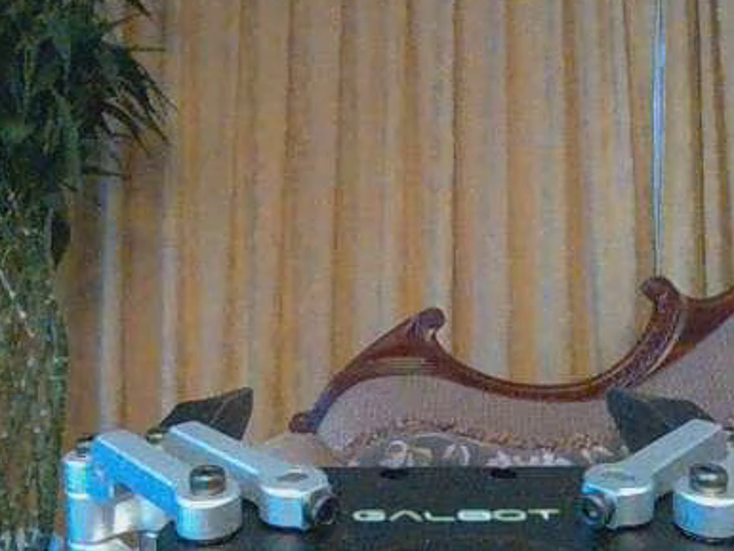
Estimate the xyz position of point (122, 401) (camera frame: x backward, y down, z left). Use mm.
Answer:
(-2445, 398, 776)

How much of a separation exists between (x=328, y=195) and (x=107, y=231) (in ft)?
2.379

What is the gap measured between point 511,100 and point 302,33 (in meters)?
0.706

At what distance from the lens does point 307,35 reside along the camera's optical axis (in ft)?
7.781

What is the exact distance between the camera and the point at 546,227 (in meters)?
2.329

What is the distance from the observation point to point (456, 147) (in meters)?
2.341

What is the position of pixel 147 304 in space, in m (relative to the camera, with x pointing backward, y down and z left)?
(-2.431, 0.088, 0.698)

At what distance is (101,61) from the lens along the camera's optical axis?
5.794ft

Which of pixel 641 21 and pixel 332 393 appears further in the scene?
pixel 641 21

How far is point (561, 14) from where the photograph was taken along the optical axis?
90.63 inches

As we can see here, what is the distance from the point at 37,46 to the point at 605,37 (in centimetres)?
163.4

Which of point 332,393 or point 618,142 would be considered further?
point 618,142

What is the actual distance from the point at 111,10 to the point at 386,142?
99.2 cm

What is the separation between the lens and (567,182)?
91.18 inches

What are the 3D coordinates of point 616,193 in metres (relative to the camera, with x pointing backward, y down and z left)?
(-2.282, -0.256, -0.778)

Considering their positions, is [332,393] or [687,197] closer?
[332,393]

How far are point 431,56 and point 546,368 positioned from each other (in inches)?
41.51

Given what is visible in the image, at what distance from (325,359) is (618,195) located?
3.453 ft

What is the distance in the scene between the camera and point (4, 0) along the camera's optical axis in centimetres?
168.1

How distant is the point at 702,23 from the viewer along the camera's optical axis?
227.5 cm

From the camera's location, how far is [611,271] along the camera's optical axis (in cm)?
228.9
